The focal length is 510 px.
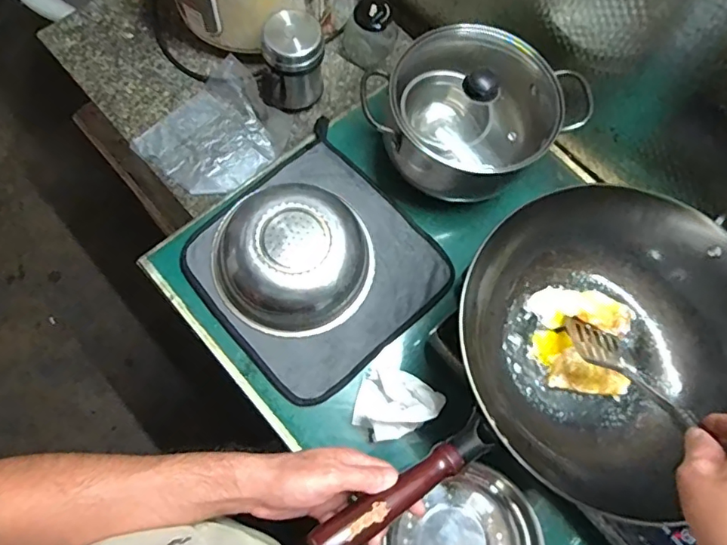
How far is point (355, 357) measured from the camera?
66.8cm

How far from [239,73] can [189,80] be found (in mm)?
87

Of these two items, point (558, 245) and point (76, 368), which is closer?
point (558, 245)

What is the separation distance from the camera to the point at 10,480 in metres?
0.371

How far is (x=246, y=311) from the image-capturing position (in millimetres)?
658

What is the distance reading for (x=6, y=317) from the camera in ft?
4.725

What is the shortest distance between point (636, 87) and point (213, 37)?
1.979 ft

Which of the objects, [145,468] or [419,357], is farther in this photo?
[419,357]

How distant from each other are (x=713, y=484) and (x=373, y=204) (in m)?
0.517

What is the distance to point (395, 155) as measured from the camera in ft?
2.326

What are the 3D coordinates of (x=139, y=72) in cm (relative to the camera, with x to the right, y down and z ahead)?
(-36.7, -32.6, 80.7)

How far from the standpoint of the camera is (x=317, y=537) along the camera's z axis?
16.33 inches

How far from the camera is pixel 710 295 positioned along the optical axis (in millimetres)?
619

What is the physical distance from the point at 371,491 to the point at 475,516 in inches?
10.19

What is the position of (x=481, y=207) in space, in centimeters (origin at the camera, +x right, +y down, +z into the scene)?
(17.4, -9.6, 77.7)

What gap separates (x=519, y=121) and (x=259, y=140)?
15.04 inches

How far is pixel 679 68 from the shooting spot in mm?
629

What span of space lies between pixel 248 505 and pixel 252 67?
661mm

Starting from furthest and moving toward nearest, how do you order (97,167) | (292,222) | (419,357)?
(97,167)
(419,357)
(292,222)

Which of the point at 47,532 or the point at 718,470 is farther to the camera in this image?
the point at 47,532

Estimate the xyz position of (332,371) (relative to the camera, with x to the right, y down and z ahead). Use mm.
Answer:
(-41, 127, 657)

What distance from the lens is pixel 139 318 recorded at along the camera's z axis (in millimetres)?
1438

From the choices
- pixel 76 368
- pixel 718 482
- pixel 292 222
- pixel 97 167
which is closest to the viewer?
pixel 718 482
